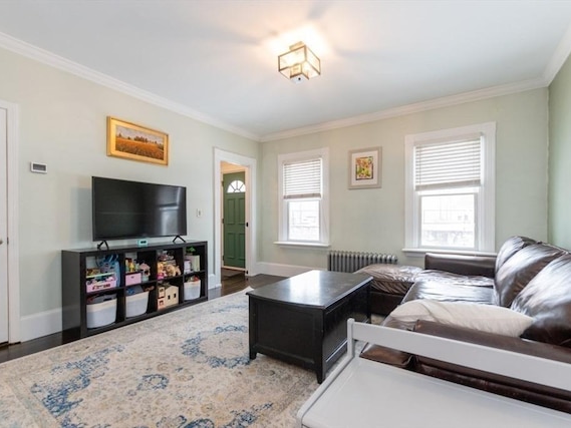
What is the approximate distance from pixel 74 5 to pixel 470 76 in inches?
150

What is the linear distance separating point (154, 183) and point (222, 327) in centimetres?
190

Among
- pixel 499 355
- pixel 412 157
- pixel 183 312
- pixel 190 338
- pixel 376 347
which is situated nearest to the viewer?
pixel 499 355

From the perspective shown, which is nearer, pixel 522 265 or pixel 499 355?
pixel 499 355

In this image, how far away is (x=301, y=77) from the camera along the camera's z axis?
2576 millimetres

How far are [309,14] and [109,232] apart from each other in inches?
109

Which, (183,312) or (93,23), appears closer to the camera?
(93,23)

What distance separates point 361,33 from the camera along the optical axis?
2389 mm

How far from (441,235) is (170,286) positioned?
3.59 m

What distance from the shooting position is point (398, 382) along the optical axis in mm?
965

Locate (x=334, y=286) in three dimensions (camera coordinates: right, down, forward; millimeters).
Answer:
(415, 612, 2372)

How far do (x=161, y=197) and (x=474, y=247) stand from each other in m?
4.01

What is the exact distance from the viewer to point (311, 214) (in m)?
4.95

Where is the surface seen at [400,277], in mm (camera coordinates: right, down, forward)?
(1249, 685, 3051)

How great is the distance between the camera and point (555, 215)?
3.04m

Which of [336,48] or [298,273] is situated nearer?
[336,48]

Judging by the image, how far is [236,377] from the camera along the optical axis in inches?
75.4

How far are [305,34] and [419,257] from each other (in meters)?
3.14

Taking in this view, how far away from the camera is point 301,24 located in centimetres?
225

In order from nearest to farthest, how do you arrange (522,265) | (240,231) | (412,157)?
(522,265) < (412,157) < (240,231)

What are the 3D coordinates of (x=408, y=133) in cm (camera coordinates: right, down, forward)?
(175, -114, 401)

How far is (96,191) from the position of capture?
9.22ft

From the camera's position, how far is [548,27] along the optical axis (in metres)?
2.36
